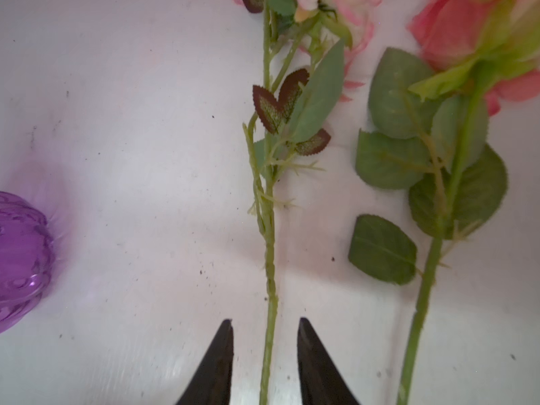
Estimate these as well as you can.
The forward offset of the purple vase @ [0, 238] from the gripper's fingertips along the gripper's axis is 6.8 cm.
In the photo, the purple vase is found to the left of the gripper.
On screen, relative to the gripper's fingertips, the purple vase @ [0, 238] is higher.
